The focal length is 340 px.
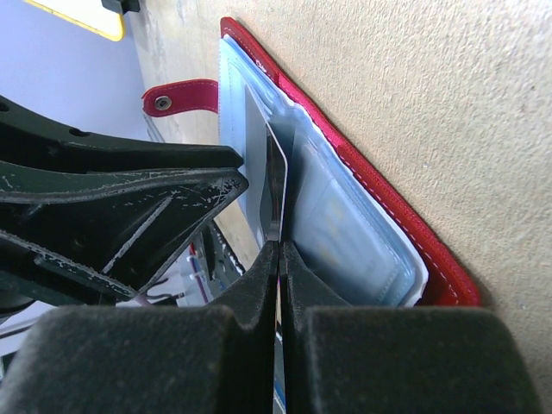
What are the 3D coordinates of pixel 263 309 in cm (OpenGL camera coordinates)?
(-0.4, -2.2, -7.7)

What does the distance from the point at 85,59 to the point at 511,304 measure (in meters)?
0.642

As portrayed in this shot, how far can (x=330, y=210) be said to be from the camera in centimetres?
11.2

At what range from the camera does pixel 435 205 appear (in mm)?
82

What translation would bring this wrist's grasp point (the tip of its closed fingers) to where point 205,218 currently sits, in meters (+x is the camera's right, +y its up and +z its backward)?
(-0.038, 0.012, -0.025)

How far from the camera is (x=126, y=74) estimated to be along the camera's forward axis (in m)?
0.569

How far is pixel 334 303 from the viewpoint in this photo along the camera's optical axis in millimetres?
82

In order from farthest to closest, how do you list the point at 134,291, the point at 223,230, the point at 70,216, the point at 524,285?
the point at 223,230 → the point at 134,291 → the point at 70,216 → the point at 524,285

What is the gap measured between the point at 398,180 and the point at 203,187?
0.100m

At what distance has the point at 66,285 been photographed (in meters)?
0.159

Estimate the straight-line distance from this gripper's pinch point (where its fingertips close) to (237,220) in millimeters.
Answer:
108

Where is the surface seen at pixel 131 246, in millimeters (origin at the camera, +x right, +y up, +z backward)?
(-74, -17, -167)

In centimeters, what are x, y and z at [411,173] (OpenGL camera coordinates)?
(3.3, 1.0, -8.6)

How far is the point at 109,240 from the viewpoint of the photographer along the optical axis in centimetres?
16.2

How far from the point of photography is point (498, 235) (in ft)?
0.228

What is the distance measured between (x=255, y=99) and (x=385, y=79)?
0.064 metres

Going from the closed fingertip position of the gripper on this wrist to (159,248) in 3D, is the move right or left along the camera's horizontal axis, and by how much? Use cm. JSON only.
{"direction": "left", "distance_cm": 6.2}

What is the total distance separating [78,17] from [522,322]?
51.5 centimetres

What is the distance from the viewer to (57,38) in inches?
19.82

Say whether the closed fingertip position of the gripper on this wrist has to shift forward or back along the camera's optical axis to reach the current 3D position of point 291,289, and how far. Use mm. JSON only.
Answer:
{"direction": "back", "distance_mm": 59}

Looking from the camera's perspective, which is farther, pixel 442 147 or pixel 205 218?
pixel 205 218

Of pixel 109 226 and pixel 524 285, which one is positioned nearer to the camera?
pixel 524 285

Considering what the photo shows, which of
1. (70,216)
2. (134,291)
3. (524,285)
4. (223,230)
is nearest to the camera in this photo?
(524,285)

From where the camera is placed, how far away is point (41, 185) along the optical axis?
133 mm

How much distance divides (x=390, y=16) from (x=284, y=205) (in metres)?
0.080

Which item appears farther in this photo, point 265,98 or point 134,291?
point 134,291

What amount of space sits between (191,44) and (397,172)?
8.18 inches
